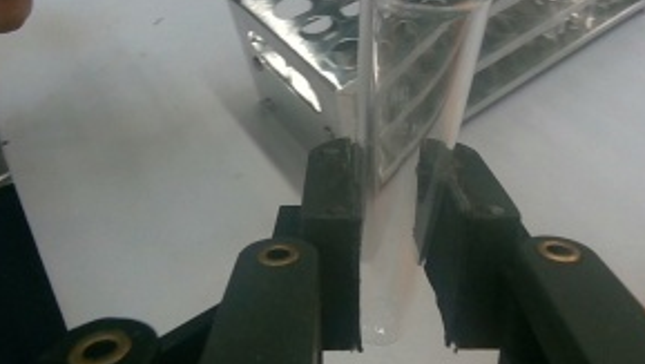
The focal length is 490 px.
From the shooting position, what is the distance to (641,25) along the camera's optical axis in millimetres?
300

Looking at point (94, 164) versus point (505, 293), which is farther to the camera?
point (94, 164)

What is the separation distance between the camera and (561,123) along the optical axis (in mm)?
259

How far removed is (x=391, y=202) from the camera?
8.5cm

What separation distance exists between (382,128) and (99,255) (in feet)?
0.71

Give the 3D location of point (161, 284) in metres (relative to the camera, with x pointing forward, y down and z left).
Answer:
(0.233, 0.049, 0.076)

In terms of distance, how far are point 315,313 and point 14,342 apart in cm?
27.5

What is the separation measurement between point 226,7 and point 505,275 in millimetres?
353

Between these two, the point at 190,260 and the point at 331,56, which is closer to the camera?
the point at 331,56

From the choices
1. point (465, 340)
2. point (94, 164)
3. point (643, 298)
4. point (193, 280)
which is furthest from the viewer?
point (94, 164)

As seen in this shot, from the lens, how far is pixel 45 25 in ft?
1.31

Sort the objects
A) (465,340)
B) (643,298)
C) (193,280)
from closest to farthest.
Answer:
(465,340), (643,298), (193,280)

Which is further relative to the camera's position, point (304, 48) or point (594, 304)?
point (304, 48)

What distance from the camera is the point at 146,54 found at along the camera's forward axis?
1.163ft

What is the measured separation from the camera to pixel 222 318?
6.2cm

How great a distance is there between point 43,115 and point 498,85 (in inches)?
11.35

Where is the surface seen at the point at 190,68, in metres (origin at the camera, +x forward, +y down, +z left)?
(0.337, -0.078, 0.089)

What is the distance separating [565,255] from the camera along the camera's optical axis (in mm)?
72

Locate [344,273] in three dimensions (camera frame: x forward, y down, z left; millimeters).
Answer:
(79, 15, -4)

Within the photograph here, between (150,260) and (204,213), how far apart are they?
0.114ft

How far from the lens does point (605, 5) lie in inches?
11.17

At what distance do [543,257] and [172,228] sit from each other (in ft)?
0.70

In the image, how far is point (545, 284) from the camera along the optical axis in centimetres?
6.5
